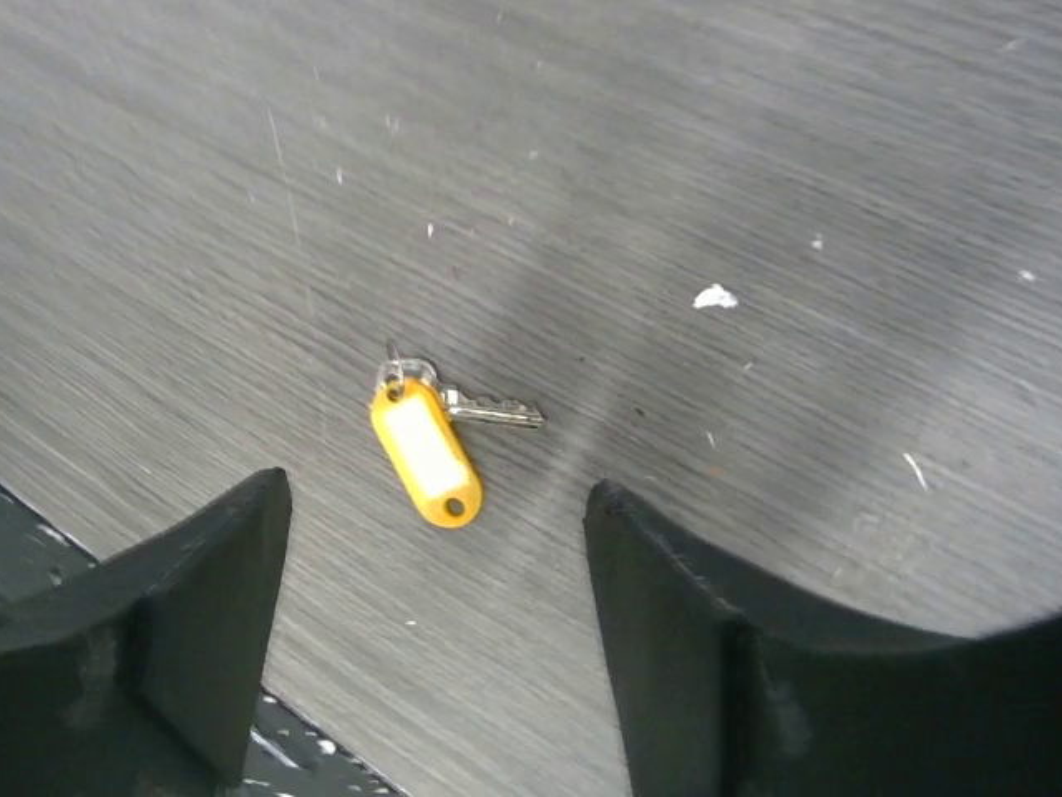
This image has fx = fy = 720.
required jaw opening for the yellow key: 0.8 in
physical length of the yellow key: 2.0 in
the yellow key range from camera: 8.6 in
